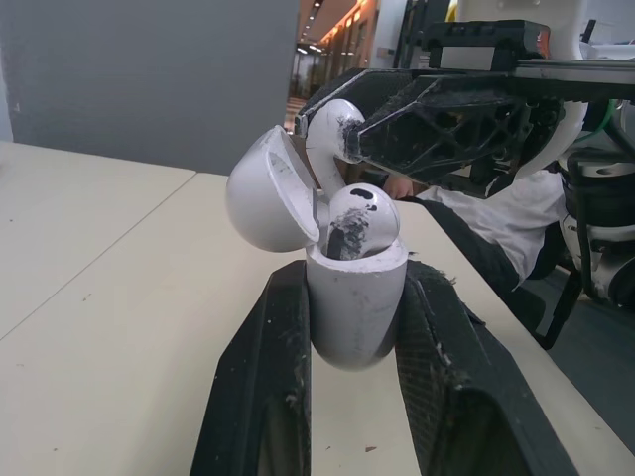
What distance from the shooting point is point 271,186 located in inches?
2.89

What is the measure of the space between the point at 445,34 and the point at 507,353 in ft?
0.41

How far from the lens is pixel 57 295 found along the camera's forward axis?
285mm

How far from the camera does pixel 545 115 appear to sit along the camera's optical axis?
0.456 feet

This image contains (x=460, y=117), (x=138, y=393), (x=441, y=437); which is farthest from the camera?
(x=138, y=393)

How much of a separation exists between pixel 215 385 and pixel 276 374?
0.01 m

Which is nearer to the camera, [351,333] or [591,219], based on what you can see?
[351,333]

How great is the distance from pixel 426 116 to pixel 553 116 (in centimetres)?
6.8

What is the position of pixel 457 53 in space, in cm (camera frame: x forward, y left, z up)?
(14.1, -5.0, 6.7)

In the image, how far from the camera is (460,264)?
42.7 cm

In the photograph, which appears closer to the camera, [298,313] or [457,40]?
[298,313]

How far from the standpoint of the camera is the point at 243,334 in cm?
6.7

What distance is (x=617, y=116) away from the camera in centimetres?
22.0

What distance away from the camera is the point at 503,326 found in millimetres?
291

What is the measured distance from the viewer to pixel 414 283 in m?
0.08

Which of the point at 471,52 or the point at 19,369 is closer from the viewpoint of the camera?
the point at 471,52

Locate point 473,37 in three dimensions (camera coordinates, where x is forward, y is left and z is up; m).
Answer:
(0.137, -0.055, 0.070)

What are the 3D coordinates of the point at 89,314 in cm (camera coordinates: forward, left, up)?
(26.9, 15.7, -5.3)

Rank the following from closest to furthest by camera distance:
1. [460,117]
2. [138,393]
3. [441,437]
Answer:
[441,437], [460,117], [138,393]

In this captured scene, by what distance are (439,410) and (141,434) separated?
17.9cm

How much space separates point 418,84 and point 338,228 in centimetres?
5.3

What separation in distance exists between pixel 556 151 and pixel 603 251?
168 mm

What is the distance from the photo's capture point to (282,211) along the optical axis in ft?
0.24
